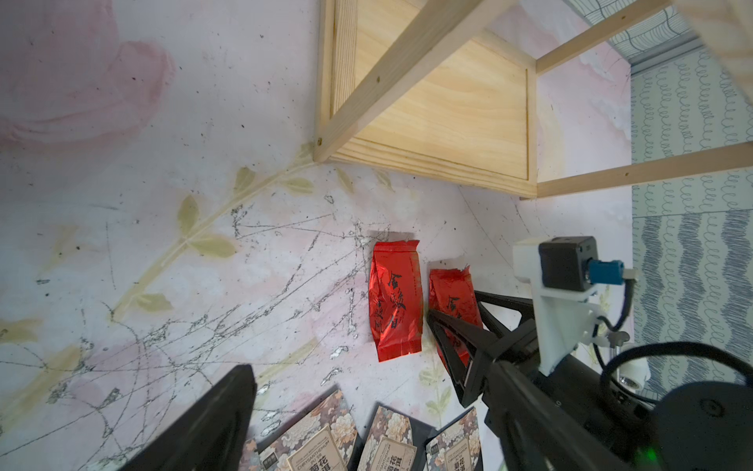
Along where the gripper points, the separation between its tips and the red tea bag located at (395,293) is five inches.
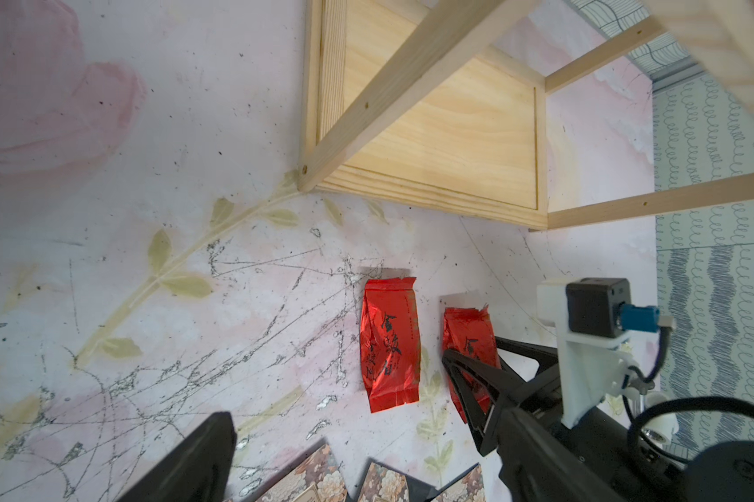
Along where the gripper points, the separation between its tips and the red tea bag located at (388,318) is six inches.
